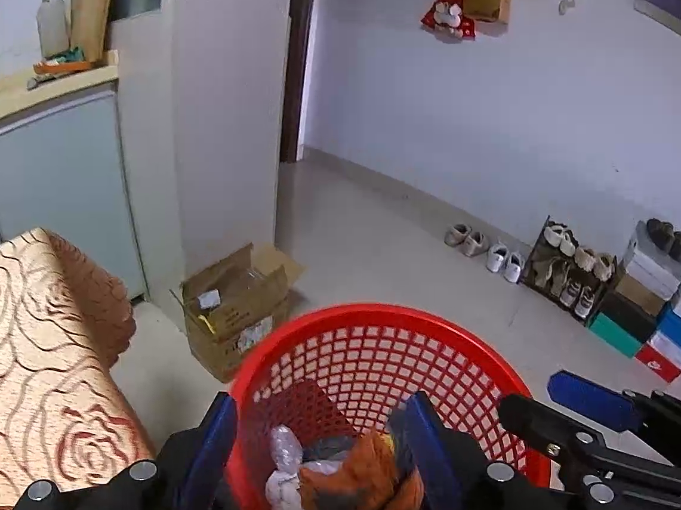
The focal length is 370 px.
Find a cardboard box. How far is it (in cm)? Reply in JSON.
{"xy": [253, 281], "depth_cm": 93.9}
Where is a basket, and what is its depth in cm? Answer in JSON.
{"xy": [333, 373], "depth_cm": 30.0}
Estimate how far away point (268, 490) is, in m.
0.23
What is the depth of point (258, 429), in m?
0.24
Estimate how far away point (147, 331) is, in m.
1.10
